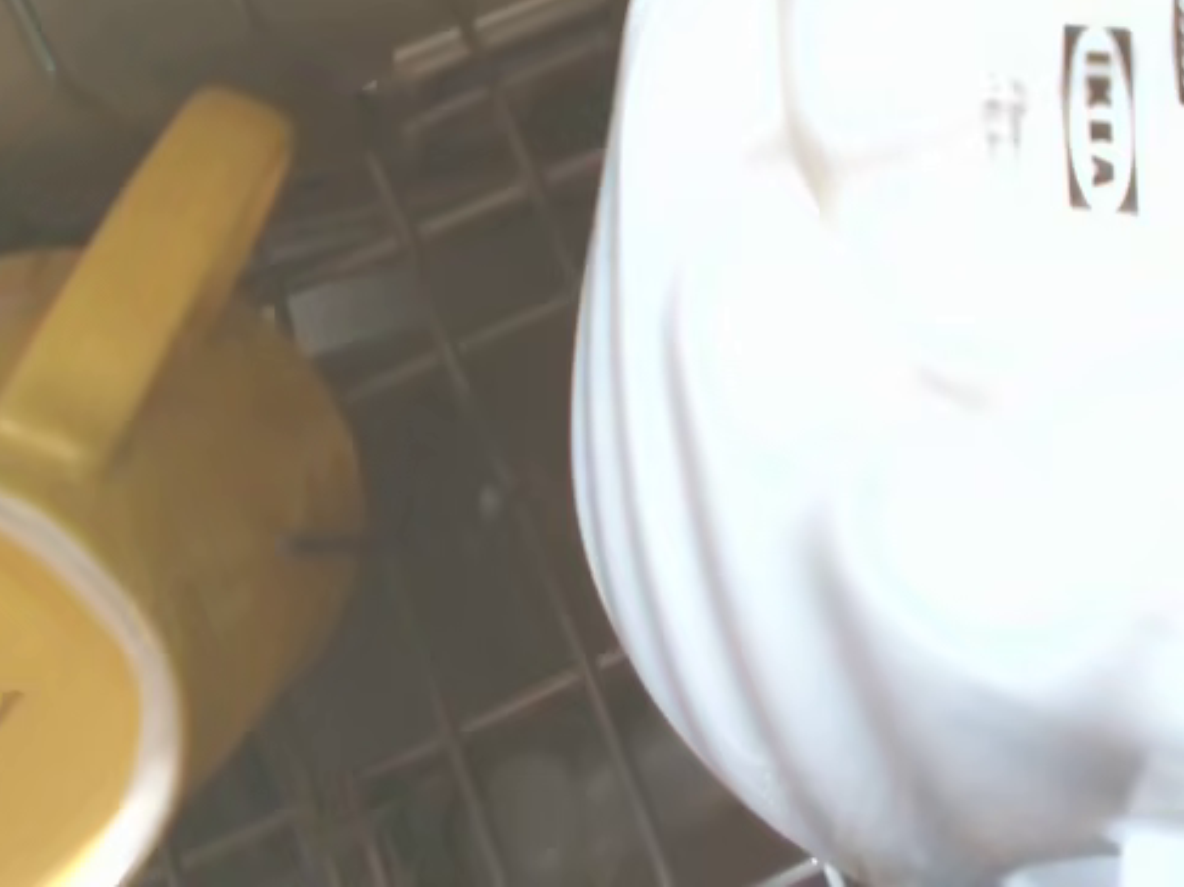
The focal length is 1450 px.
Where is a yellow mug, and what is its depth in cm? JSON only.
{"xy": [113, 547], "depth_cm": 22.1}
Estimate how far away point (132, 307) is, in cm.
24.7
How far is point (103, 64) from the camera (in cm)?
27.6
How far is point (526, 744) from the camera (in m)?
0.33
